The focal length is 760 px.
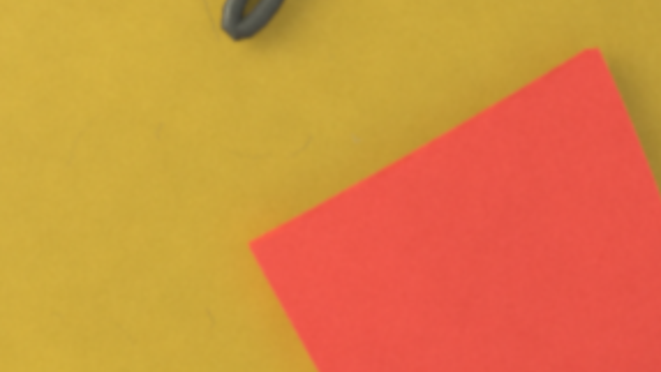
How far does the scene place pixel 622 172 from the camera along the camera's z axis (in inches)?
6.39

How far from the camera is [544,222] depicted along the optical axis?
16.1 centimetres

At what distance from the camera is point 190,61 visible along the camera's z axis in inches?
5.93

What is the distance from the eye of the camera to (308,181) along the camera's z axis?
158 millimetres

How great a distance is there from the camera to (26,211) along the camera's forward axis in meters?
0.149

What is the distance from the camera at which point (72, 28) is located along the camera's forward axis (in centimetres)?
14.6

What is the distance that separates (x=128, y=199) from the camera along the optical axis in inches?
5.99

